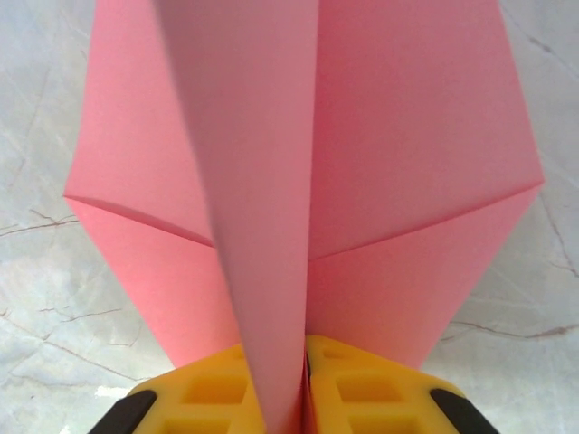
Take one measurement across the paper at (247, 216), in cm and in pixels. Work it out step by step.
Physical span ≈ 10.4 cm
Opposite edges: (79, 216), (518, 216)
Apparent span = 518 − 79 = 439 px
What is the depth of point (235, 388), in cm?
7.2
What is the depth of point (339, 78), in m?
0.072
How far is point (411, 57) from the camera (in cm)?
7.0
